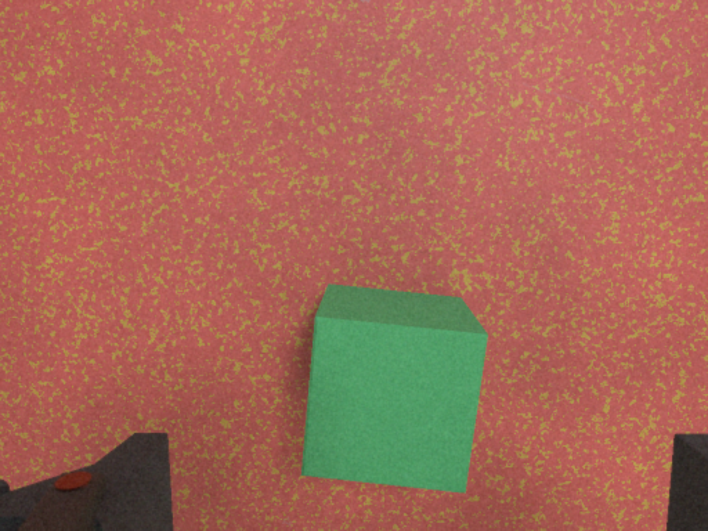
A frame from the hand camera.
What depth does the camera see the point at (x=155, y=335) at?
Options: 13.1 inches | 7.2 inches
7.2 inches

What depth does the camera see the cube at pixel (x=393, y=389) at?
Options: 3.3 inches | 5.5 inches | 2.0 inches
5.5 inches

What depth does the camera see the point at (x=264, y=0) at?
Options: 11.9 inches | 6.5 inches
6.5 inches

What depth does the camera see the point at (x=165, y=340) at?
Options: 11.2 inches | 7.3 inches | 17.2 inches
7.3 inches

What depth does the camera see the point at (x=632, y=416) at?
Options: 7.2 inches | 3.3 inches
7.2 inches

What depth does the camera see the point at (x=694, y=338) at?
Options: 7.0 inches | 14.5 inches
7.0 inches

